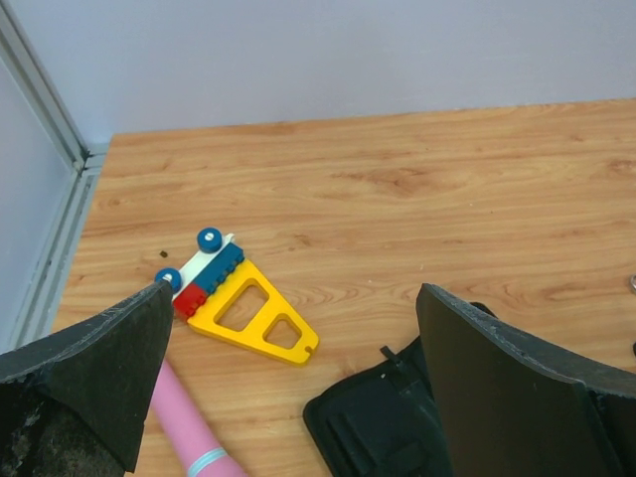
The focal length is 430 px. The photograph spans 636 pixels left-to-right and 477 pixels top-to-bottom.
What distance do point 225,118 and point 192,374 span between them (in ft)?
1.315

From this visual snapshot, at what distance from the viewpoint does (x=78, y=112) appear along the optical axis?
63.0 cm

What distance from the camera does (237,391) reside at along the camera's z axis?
418mm

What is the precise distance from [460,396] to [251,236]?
445 millimetres

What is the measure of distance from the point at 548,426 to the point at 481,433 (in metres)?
0.029

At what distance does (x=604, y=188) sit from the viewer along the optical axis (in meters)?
0.583

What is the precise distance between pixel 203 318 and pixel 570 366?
399 mm

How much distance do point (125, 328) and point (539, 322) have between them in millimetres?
461

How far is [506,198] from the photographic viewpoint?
573mm

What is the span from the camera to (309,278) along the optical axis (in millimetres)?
498

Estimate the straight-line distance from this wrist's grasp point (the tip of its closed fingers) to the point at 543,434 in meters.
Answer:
0.088

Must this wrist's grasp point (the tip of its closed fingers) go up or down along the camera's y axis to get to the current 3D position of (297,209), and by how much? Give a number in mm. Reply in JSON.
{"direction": "up", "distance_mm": 57}

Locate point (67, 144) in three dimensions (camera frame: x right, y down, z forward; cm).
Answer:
(-38.7, -14.5, 64.2)

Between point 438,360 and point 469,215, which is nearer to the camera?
point 438,360

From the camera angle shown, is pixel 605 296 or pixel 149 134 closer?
pixel 605 296

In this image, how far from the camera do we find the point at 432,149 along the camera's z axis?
25.00 inches

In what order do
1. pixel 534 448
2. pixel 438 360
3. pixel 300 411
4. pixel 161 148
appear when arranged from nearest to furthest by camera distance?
pixel 534 448 < pixel 438 360 < pixel 300 411 < pixel 161 148

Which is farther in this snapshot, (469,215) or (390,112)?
(390,112)

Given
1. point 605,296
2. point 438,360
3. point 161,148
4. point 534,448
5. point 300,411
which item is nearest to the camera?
point 534,448

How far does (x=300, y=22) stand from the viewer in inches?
22.18

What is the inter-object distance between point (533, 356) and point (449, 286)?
0.417m

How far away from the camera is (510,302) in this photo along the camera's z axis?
1.568 feet

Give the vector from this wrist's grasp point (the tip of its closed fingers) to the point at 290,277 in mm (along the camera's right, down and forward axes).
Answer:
(-24, 27, 350)

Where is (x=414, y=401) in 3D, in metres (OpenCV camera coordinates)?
(0.090, 0.153, 0.404)

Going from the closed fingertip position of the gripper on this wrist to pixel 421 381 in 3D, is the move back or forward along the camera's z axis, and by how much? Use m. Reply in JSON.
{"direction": "forward", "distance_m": 0.266}

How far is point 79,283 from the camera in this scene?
1.627ft

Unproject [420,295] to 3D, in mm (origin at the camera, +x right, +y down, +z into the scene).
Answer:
(36, 20, 151)
